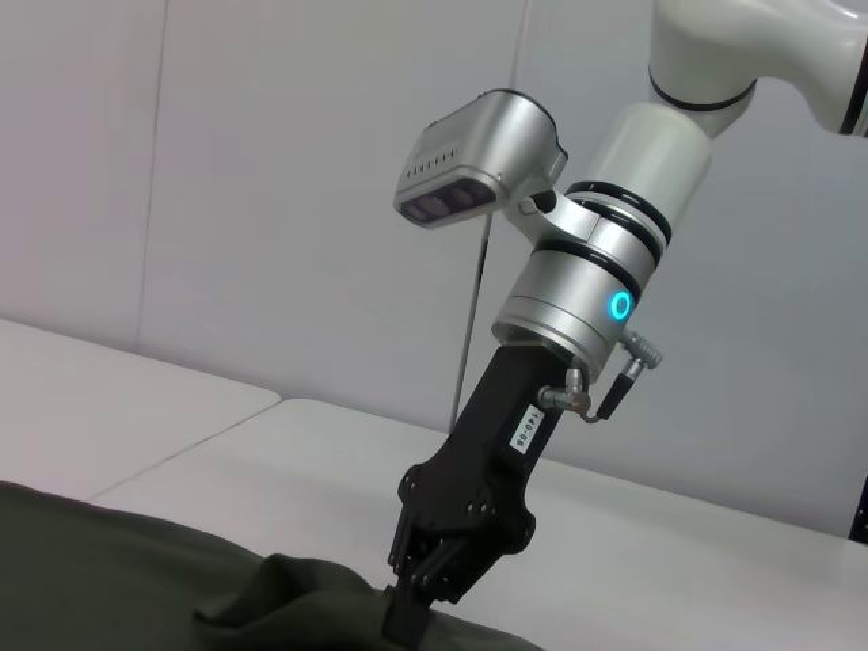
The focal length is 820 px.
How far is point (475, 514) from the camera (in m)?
0.39
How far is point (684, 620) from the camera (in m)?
0.56
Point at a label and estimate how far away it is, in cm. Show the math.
Pixel: (525, 430)
Edge pixels: (516, 449), (536, 409)
Span in the image = sqrt((536 - 516)**2 + (449 - 409)**2) = 45 px
Physical span ~ 2.2 cm
Distance from the camera = focal length * physical span / span in the image = 820 * 2.2 / 45 = 40.1 cm
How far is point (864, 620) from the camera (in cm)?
59.8
